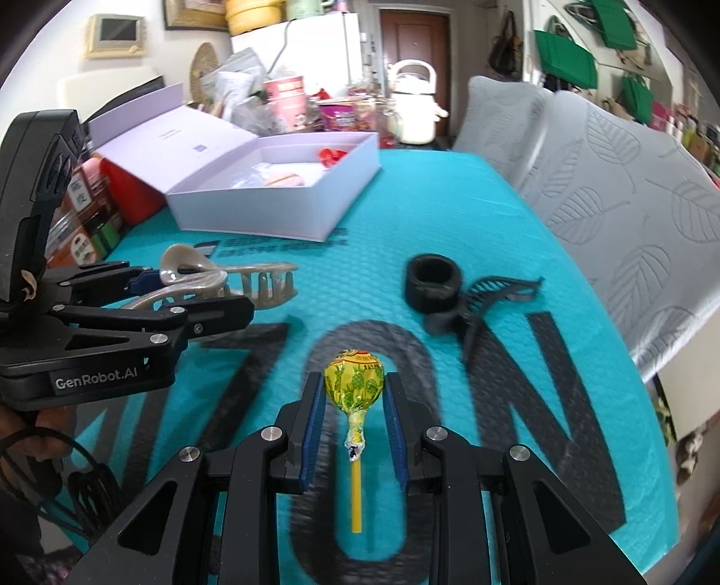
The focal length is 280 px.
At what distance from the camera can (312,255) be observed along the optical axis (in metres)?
0.25

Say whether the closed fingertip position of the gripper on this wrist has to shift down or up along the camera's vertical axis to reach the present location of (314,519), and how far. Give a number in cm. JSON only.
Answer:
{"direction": "down", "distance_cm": 6.9}

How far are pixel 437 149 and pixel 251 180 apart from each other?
382mm

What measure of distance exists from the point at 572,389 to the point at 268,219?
0.986 ft

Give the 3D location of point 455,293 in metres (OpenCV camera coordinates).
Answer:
(0.066, -0.009, 0.172)

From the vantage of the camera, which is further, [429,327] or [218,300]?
[429,327]

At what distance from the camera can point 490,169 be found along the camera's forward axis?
0.35 metres

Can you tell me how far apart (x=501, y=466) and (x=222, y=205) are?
0.32 metres

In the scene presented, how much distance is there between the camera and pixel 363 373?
10.7cm

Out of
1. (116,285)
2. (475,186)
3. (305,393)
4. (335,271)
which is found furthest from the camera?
(475,186)

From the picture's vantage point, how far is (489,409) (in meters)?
0.14

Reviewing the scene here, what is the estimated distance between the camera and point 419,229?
0.27 metres

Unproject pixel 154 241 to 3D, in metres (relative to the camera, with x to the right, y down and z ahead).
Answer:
(-0.284, -0.093, 0.312)

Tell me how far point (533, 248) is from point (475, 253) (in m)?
0.07

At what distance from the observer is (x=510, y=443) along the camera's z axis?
0.406 ft

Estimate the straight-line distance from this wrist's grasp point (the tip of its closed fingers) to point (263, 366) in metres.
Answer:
0.07

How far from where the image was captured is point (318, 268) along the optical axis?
0.23 m

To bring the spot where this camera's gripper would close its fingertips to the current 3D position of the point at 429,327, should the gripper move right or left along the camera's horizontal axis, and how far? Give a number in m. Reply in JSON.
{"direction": "right", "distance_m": 0.048}

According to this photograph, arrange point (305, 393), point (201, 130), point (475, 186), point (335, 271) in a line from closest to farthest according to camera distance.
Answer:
point (305, 393)
point (335, 271)
point (475, 186)
point (201, 130)

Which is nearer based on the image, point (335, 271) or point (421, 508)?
point (421, 508)

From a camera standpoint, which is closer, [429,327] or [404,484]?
[404,484]

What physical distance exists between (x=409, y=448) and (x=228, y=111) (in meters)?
0.62

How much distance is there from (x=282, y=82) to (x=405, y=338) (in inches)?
21.98

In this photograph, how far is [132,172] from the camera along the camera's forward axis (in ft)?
0.88

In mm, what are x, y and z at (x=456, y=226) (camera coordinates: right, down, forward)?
(107, -84, 266)

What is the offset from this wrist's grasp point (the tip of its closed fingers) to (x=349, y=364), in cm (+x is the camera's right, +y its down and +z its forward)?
(-0.3, -1.3, -2.0)

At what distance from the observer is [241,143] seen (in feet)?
1.26
